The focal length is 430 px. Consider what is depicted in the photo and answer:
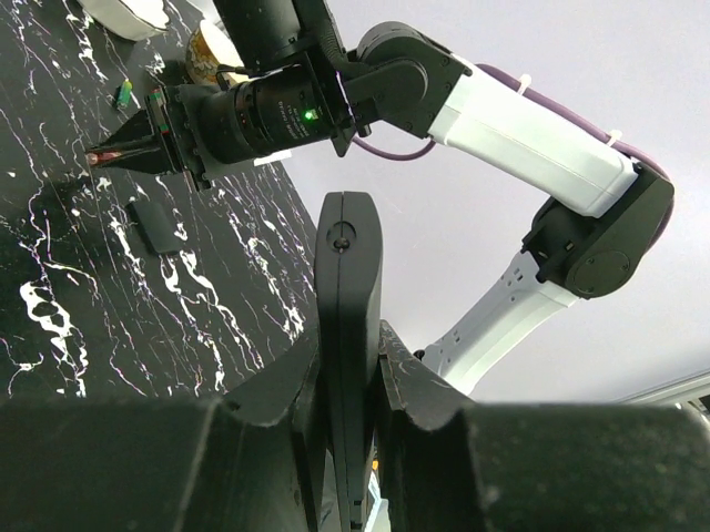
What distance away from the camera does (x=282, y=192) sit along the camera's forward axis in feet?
2.53

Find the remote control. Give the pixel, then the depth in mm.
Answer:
[155, 227], 426 mm

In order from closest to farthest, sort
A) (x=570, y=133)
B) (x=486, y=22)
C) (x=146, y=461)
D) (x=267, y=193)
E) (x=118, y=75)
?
(x=146, y=461), (x=570, y=133), (x=118, y=75), (x=267, y=193), (x=486, y=22)

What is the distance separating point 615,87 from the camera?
72.5 cm

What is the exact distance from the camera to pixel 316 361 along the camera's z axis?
10.2 cm

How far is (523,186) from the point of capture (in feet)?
2.59

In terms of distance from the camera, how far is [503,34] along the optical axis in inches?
29.99

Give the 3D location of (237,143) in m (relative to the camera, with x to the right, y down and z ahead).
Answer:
(-0.092, -0.098, 0.334)

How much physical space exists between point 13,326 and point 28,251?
0.06 m

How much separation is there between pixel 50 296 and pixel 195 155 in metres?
0.14

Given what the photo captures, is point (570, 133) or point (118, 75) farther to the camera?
point (118, 75)

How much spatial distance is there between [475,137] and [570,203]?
0.11 meters

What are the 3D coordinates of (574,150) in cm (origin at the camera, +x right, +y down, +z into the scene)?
(17.4, -9.6, 34.3)

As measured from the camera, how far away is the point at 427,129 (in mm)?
316

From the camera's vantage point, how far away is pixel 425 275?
86.2 cm

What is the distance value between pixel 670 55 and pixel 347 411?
876 millimetres

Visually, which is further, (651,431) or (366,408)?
(366,408)

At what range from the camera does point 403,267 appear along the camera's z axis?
0.87 meters
